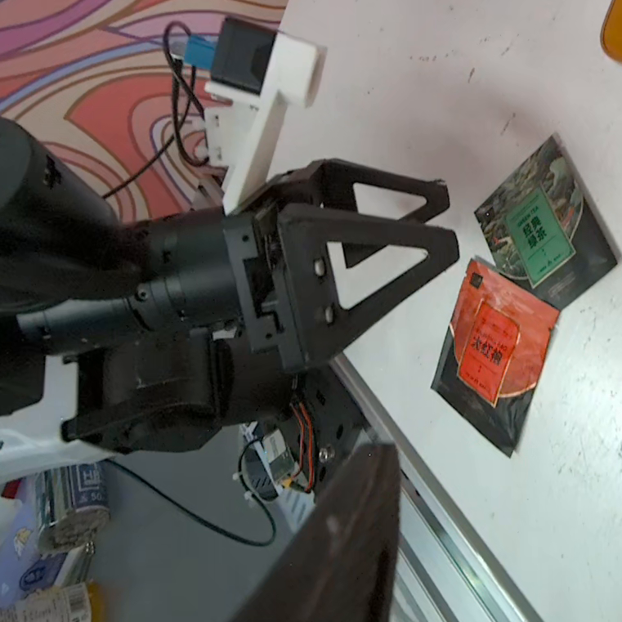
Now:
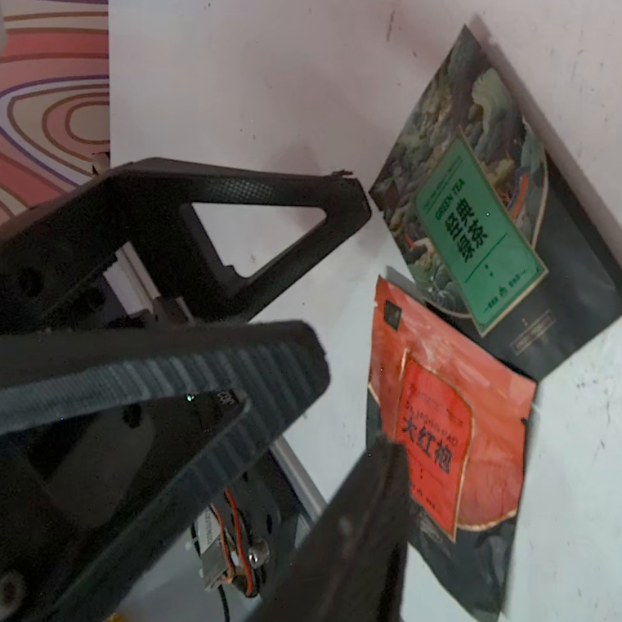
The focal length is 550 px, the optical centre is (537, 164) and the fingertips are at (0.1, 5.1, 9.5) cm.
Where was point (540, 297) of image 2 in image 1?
[569, 266]
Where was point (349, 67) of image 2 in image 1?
[474, 144]
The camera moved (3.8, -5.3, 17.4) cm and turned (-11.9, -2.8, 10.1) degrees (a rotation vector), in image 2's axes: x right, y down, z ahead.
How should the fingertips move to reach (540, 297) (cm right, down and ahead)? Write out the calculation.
Match in image 1: (569, 266)
Lens distortion: small
Without the rotation = (569, 266) rotated by (11.9, 2.8, -10.1) degrees = (603, 142)
Disparity in y = 142 − 297 = -155 px
Pixels from centre = 142 − 164 = -22 px
Depth = (focal length × move down − pixels from centre × move ahead) ÷ disparity = (550 × (-5.3) − (-22) × 17.4) ÷ (-155) = (-2915 − (-382.8)) ÷ (-155) = -2532.2 ÷ (-155) = 16.3 cm
Right of the camera ≈ 0.1 cm
Down from the camera ≈ 3.7 cm
Offset = (right, down, depth) − fingertips = (0.1, 3.7, 16.3) − (0.1, 5.1, 9.5) = (0.0, -1.4, 6.8) cm
If I closed now, would that point be between the fingertips? no
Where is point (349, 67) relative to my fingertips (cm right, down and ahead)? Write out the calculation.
Match in image 1: (474, 144)
Lens distortion: small
Without the rotation = (474, 144) rotated by (11.9, 2.8, -10.1) degrees = (487, 37)
Disparity in x = 487 − 349 = 138 px
Pixels from centre = 487 − 537 = -50 px
Depth = (focal length × move right − pixels from centre × move ahead) ÷ disparity = (550 × 3.8 − (-50) × 17.4) ÷ 138 = (2090 − (-870)) ÷ 138 = 2960 ÷ 138 = 21.4 cm
Right of the camera ≈ -7.3 cm
Down from the camera ≈ -3.5 cm
Offset = (right, down, depth) − fingertips = (-7.3, -3.5, 21.4) − (0.1, 5.1, 9.5) = (-7.4, -8.6, 11.9) cm
If I closed now, would that point be between the fingertips? no
